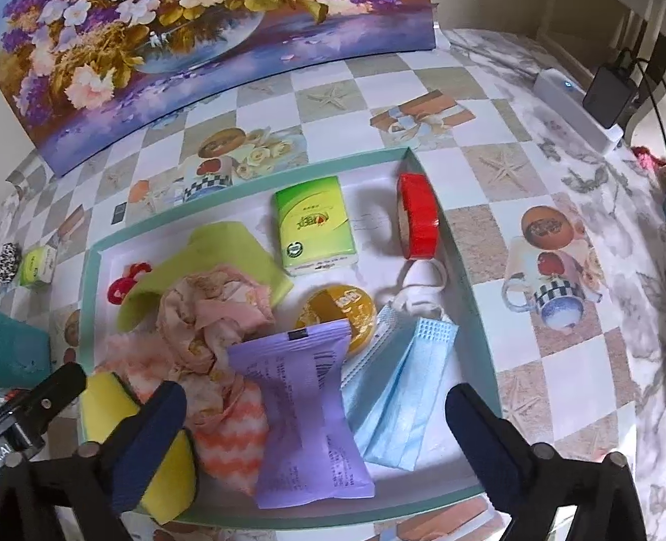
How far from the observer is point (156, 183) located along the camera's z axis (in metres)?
0.284

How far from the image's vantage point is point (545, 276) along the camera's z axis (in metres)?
0.195

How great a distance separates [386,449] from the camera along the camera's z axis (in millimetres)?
149

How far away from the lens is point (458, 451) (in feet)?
0.526

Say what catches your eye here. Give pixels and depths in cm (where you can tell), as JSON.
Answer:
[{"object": "yellow tin", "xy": [343, 310]}, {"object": "red tape roll", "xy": [419, 223], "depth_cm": 16.5}, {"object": "tray", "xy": [475, 320], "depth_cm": 16.7}, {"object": "purple packet", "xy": [307, 407], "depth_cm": 12.7}, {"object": "green cloth", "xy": [216, 248], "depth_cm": 21.9}, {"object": "green tissue pack", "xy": [315, 231], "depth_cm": 20.2}]

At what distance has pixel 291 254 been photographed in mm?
199

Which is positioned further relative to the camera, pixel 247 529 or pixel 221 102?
pixel 221 102

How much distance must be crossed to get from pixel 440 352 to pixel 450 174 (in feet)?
0.494

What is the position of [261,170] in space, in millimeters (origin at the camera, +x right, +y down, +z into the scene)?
(-62, -90, 263)

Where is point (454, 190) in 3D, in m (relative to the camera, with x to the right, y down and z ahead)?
(0.098, -0.065, 0.231)

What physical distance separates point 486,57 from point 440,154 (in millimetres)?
217

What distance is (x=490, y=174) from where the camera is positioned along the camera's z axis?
23.3 centimetres

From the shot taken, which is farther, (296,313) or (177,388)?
(296,313)

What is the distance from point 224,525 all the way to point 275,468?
69 millimetres

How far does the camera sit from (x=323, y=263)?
20.3cm

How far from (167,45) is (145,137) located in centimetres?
12.6

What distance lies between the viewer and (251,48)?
0.291 metres

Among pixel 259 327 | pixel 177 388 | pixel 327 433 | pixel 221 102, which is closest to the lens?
pixel 177 388
